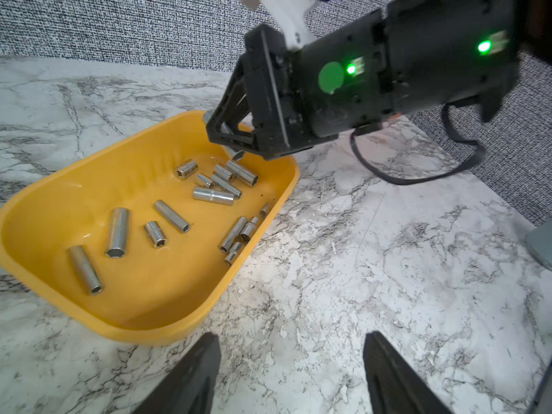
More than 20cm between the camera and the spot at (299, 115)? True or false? false
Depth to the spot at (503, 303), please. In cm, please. That's 30.2cm.
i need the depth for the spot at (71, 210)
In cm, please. 20.7cm, roughly.
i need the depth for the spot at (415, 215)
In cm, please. The camera is 37.0cm from the spot at (415, 215).
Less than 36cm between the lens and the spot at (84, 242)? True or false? true
